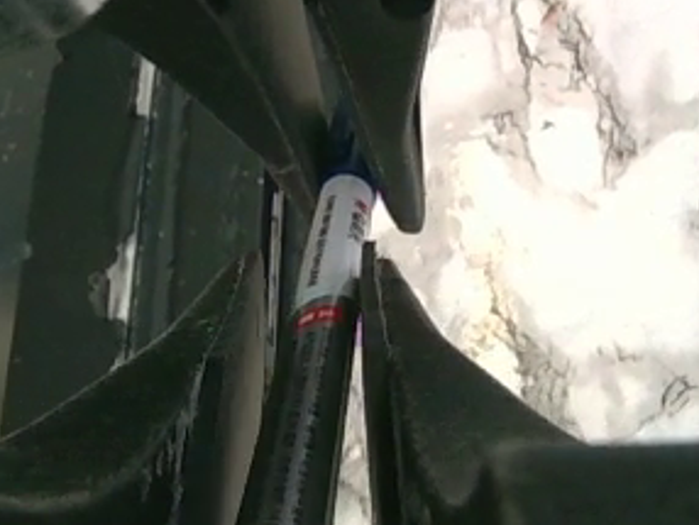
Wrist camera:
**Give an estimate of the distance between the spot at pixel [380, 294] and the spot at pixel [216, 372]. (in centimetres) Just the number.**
2.8

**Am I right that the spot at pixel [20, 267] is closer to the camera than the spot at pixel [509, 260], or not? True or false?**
False.

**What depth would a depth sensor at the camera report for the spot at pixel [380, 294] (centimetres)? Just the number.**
12.5

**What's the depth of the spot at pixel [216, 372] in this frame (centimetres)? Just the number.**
10.4

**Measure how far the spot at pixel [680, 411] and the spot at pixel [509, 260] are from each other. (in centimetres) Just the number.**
7.9

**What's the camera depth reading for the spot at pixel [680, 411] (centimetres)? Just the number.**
32.2

